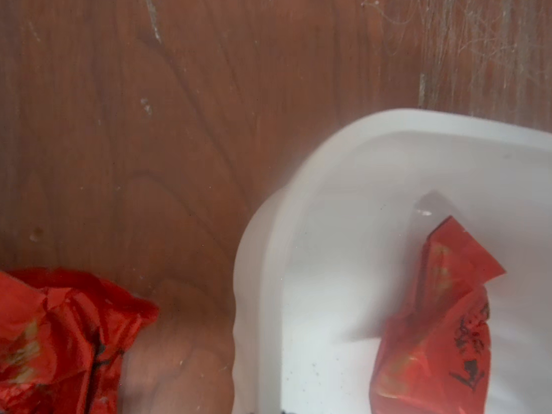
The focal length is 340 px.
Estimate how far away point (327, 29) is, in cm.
16.5
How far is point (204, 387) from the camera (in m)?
0.145
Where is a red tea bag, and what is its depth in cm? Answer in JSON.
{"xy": [431, 370], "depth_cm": 15.9}
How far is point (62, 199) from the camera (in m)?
0.127
